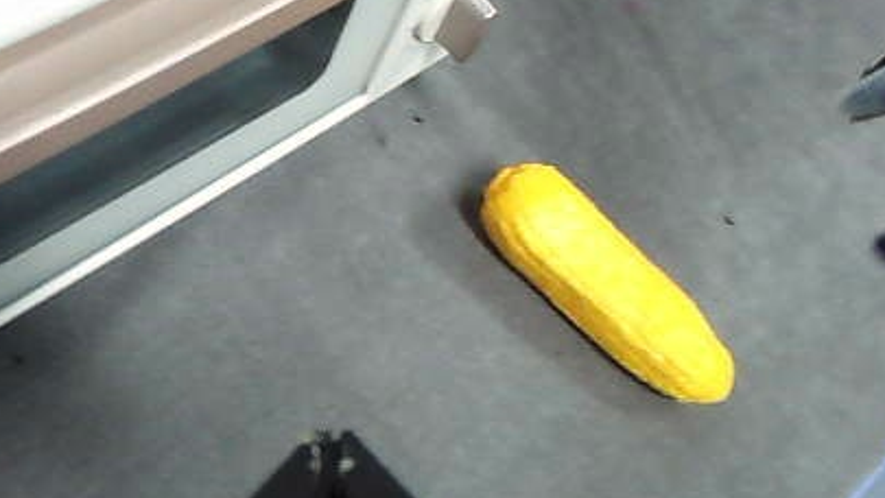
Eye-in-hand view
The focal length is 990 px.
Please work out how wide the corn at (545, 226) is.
45 mm
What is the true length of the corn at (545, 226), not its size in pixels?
138 mm
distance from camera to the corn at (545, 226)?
435 mm
